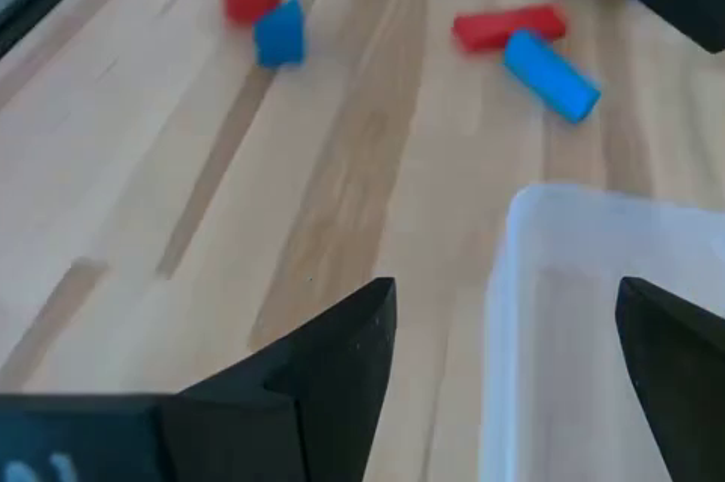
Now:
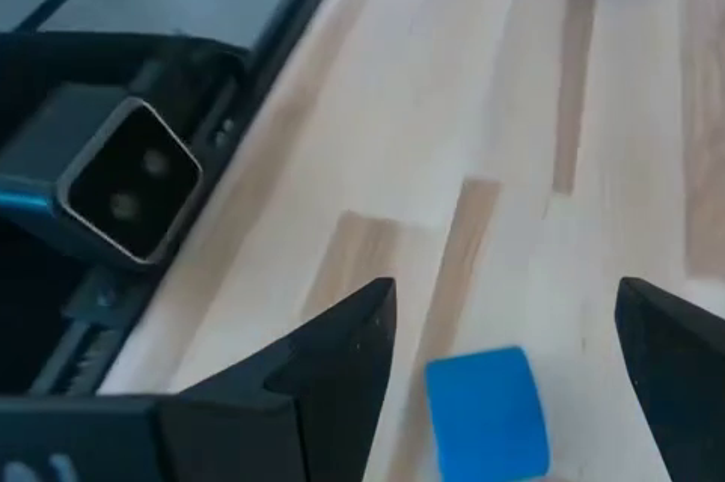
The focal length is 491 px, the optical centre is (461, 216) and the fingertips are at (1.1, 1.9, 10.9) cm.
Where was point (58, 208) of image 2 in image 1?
out of view
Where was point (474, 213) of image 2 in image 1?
[70, 295]
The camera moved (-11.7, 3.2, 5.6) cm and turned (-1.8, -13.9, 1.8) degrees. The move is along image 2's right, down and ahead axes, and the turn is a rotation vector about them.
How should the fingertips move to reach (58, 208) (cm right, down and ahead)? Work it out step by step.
Match in image 1: out of view, so can't triangulate
Depth by eye ≈ 13.5 cm
Right of the camera ≈ -11.3 cm
Down from the camera ≈ -0.2 cm
From the fingertips = (right, down, depth) - fingertips = (-11.3, -0.2, 13.5) - (1.1, 1.9, 10.9) = (-12.4, -2.1, 2.6) cm
Between the fingers? no
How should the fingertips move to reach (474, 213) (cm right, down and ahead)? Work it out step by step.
Match in image 1: (70, 295)
Lens distortion: small
With the camera's turn undone = (70, 295) rotated by (1.8, 13.9, -1.8) degrees = (239, 278)
Disparity in x = 239 - 474 = -235 px
Pixels from centre = 239 - 461 = -222 px
Depth = (focal length * move right - pixels from centre * move ahead) / disparity = (491 * (-11.7) - (-222) * 5.6) / (-235) = (-5744.7 - (-1243.2)) / (-235) = -4501.5 / (-235) = 19.2 cm
Right of the camera = (x - centre x) * depth / focal length = (474 - 461) * 19.2 / 491 = 0.5 cm
Down from the camera = (y - centre y) * depth / focal length = (213 - 216) * 19.2 / 491 = -0.1 cm
From the fingertips = (right, down, depth) - fingertips = (0.5, -0.1, 19.2) - (1.1, 1.9, 10.9) = (-0.6, -2.0, 8.3) cm
Between the fingers? no
